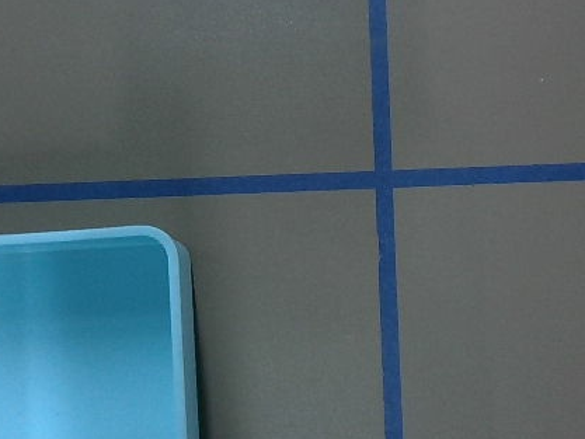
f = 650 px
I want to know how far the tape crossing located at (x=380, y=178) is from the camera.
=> 375 millimeters
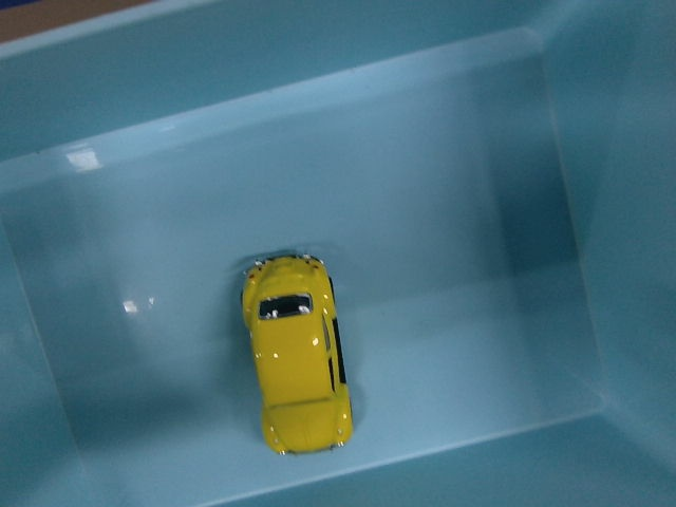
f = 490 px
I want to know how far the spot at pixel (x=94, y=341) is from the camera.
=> 273 millimeters
